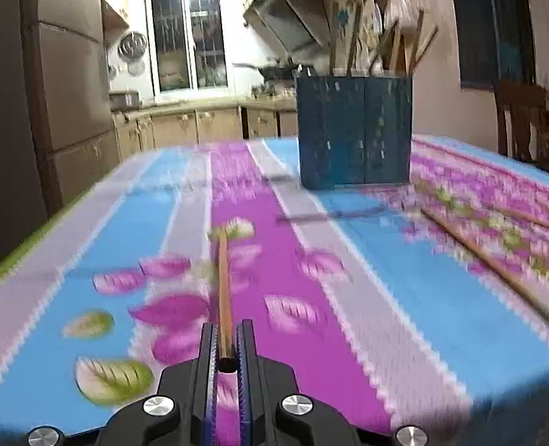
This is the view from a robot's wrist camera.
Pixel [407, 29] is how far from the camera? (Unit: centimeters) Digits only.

150.2

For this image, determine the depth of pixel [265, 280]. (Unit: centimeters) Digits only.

25.4

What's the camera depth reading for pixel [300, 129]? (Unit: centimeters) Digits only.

44.1

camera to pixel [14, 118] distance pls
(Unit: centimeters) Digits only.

75.7

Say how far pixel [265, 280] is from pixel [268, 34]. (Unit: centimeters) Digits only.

346.1

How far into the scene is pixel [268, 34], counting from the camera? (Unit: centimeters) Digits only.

320.8

